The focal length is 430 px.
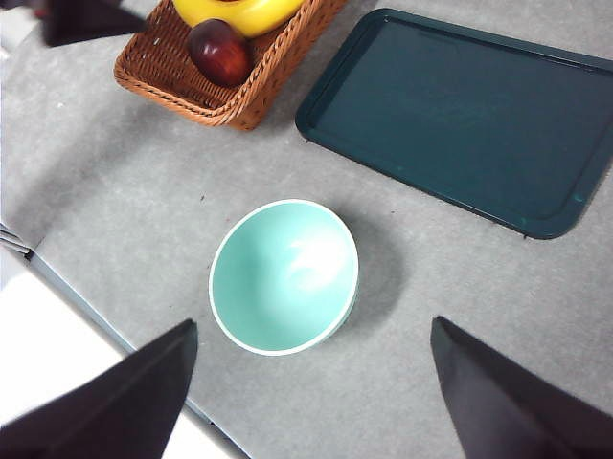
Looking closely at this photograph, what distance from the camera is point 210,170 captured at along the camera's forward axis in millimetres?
453

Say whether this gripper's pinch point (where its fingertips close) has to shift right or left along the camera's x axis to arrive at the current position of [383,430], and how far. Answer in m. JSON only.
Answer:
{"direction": "right", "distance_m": 0.049}

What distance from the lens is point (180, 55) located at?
508 millimetres

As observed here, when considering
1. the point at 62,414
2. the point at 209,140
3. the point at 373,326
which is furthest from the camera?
the point at 209,140

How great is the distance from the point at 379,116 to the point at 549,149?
5.76 inches

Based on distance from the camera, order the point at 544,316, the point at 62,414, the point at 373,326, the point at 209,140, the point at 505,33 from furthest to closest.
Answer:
the point at 209,140
the point at 505,33
the point at 373,326
the point at 544,316
the point at 62,414

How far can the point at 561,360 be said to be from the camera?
0.292m

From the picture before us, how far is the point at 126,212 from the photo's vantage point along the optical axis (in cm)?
46.7

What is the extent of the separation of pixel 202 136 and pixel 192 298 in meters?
0.183

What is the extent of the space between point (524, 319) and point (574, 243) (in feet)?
0.223

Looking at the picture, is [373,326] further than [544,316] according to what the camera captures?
Yes

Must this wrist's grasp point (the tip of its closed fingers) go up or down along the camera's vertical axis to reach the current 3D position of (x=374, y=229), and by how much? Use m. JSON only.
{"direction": "up", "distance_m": 0.029}

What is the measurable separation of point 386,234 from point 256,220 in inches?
4.34

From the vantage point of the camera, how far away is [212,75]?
0.450m

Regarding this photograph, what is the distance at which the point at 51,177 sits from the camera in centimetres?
52.8

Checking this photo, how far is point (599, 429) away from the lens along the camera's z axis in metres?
0.069

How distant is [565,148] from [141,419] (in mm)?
357

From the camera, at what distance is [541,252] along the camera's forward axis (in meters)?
0.321

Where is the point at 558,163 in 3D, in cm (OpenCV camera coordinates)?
(19.1, -5.0, 33.8)

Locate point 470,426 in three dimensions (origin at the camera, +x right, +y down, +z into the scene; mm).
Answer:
(36, 45, 99)

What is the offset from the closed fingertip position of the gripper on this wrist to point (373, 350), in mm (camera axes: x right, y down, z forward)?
(45, 65, 211)

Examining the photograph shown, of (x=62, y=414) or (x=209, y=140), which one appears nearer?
(x=62, y=414)

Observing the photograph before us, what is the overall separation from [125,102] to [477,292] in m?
0.461

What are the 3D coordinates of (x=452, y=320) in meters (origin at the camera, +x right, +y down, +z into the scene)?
(0.103, 0.069, 0.323)

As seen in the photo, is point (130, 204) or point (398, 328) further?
point (130, 204)

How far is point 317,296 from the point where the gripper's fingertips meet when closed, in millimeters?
241

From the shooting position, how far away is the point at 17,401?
0.419 m
